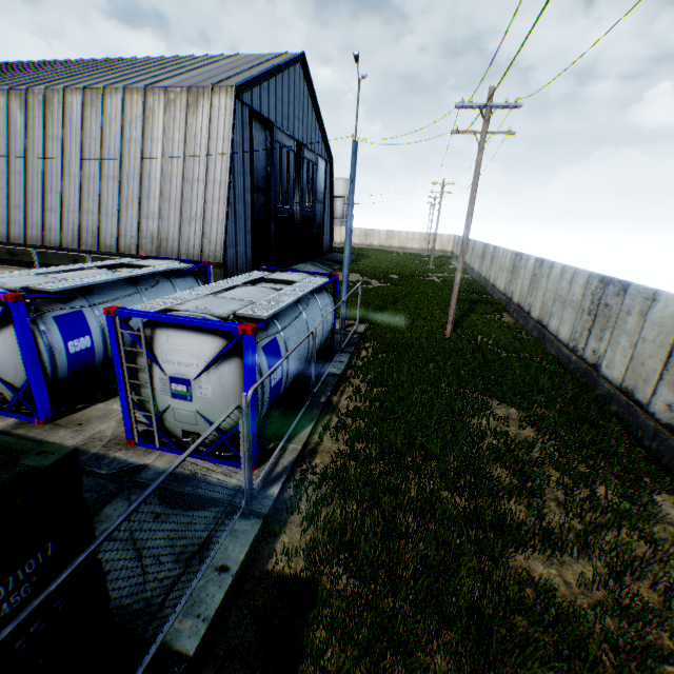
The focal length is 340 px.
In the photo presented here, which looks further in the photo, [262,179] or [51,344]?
[262,179]

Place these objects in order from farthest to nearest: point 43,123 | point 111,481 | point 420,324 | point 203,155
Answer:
point 43,123, point 203,155, point 420,324, point 111,481

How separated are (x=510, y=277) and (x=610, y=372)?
13.1m

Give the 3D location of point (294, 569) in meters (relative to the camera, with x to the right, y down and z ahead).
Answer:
(-0.65, 3.52, 5.11)

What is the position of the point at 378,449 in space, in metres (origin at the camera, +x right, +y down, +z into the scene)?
(0.98, 2.64, 7.93)

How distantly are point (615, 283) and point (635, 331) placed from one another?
6.51 feet

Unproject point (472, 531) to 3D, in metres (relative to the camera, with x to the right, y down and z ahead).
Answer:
(2.38, 3.42, 5.94)

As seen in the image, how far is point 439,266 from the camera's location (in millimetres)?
43406

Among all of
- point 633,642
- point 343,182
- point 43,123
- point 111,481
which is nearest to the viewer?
point 633,642

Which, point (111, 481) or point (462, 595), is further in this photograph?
point (111, 481)

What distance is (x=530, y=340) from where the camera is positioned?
1535 centimetres

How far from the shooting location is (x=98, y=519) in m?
5.49

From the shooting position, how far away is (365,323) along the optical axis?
17531mm

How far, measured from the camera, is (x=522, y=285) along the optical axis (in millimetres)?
19281

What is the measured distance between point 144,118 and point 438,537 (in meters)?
25.3

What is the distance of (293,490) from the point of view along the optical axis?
6.54 metres

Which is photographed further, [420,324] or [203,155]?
[203,155]

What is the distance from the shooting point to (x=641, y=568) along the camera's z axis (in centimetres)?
518

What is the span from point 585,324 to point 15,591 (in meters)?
14.9

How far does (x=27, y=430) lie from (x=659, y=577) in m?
12.0

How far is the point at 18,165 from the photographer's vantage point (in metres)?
22.1

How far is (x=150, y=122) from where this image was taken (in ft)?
65.3

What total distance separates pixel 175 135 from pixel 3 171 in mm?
13039
